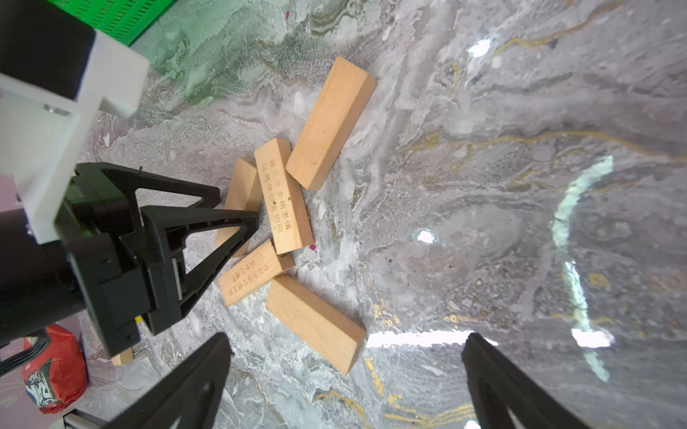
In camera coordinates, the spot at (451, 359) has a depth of 13 centimetres.
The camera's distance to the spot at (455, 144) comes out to 13 centimetres.
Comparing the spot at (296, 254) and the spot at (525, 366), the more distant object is the spot at (296, 254).
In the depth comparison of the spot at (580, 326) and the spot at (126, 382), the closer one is the spot at (580, 326).
